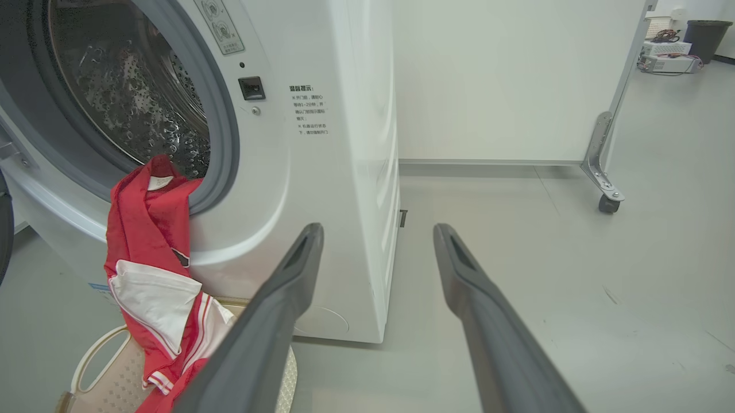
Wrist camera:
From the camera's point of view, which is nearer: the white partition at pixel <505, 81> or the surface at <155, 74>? surface at <155, 74>
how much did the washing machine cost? i can't tell the price of the washing machine from a photo.
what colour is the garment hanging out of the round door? red with white parts
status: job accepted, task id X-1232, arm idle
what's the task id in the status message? the task id is X-1232.
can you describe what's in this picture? a gripper points toward a white front-loading washing machine with a red and white garment draped from its door into a basket, with a white panel on a wheeled stand on the grey floor behind.
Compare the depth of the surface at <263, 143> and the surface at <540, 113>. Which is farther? surface at <540, 113>
